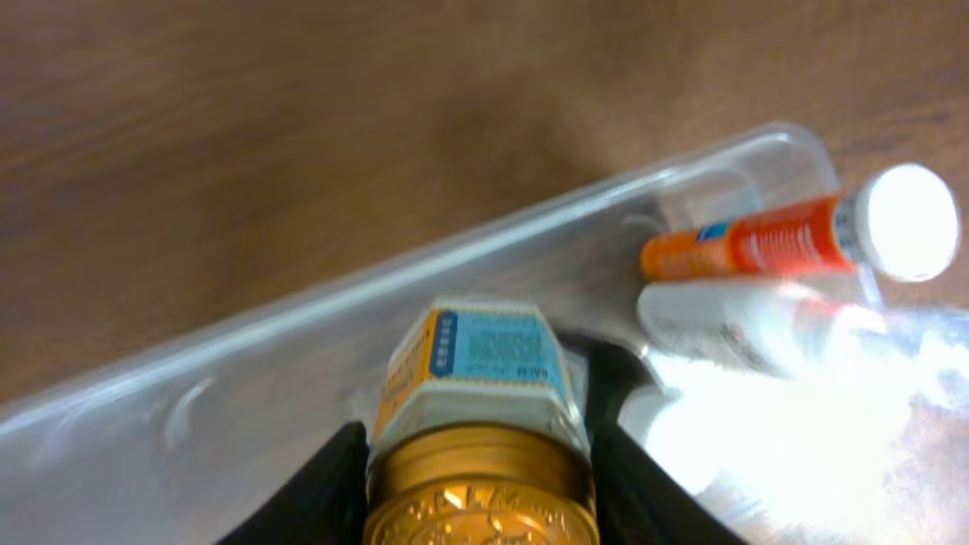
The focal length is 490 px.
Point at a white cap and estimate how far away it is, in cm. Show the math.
Pixel: (906, 209)
Edge pixels: (883, 173), (934, 276)
Size in the image = √((934 - 883)² + (276 - 173)²) = 115 px
Actual size ≈ 3.7 cm
Depth = focal length · actual size / size in the image = 490 · 3.7 / 115 = 15.8 cm
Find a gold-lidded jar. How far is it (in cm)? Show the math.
Pixel: (479, 483)
Edge pixels: (368, 483), (591, 483)
Size in the image = 591 - 368 = 223 px
Actual size ≈ 3.5 cm
Depth = focal length · actual size / size in the image = 490 · 3.5 / 223 = 7.7 cm
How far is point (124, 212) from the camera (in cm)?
24.3
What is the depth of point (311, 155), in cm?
25.9
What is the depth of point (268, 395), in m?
0.250
